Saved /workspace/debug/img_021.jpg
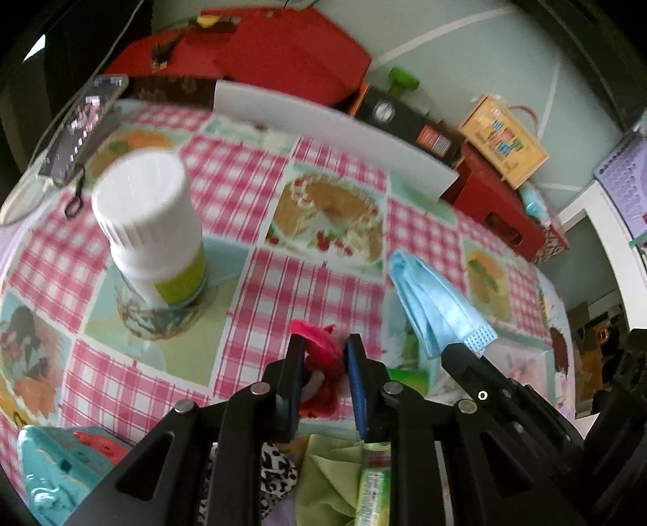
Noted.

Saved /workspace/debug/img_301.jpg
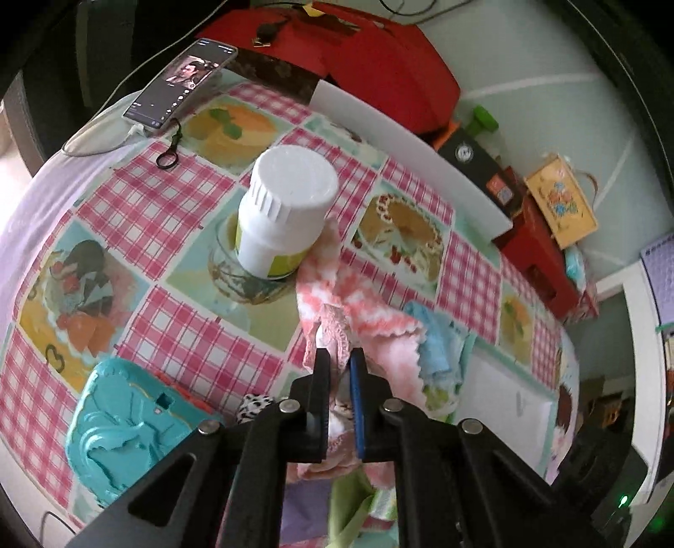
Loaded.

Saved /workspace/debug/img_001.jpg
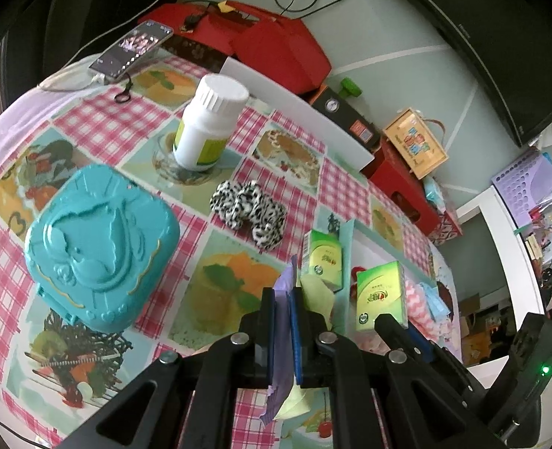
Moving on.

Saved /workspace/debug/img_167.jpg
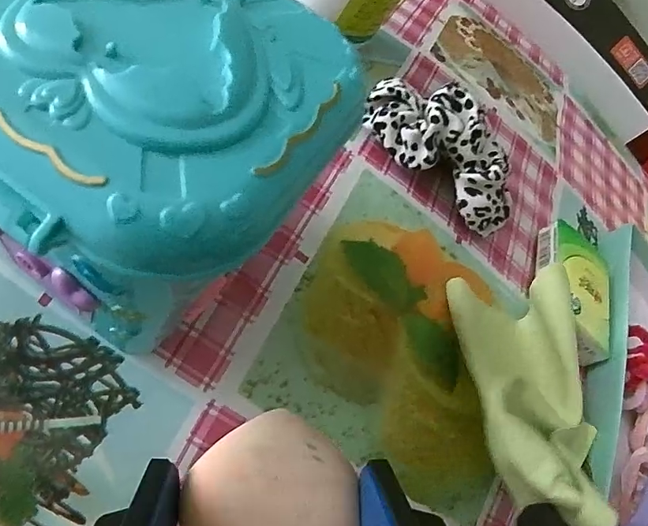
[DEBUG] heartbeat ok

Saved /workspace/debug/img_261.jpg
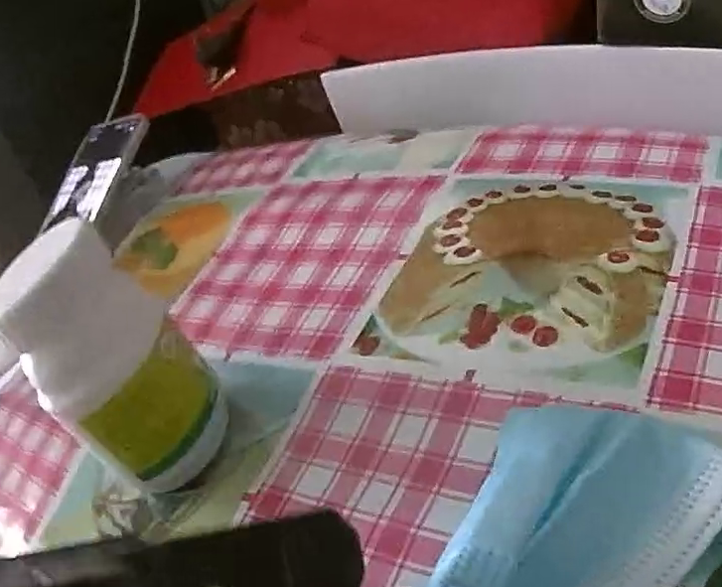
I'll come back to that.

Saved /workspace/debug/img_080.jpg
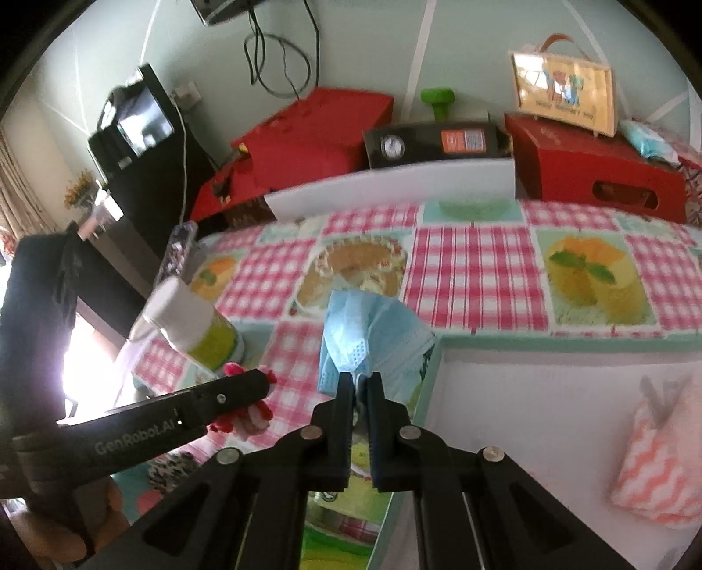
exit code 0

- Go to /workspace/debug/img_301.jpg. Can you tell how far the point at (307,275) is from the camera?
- 8.0 inches.
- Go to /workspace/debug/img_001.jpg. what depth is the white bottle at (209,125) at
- 7.7 inches.
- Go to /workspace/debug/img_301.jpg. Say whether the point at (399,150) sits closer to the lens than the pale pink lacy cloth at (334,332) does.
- No.
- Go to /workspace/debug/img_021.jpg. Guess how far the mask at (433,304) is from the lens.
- 5.5 inches.
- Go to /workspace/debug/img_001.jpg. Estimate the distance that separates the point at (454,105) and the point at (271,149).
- 28.9 inches.
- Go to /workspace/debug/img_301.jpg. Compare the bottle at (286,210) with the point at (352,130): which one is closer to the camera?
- The bottle at (286,210).
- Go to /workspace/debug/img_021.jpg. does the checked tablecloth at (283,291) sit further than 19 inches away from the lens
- No.
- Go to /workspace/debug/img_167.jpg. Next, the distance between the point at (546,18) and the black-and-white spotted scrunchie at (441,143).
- 13.6 inches.
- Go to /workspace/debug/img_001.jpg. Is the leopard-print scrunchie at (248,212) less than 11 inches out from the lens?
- Yes.
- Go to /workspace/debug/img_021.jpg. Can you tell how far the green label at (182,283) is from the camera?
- 5.1 inches.
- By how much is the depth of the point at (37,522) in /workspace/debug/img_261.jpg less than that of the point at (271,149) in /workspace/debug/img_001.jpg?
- 3.4 inches.
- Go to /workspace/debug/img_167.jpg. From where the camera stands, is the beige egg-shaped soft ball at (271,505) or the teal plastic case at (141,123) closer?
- The teal plastic case.
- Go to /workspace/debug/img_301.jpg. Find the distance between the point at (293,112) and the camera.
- 11.3 inches.
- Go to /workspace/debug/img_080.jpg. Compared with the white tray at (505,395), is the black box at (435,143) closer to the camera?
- No.
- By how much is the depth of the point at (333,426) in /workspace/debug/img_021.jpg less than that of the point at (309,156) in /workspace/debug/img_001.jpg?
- 8.9 inches.
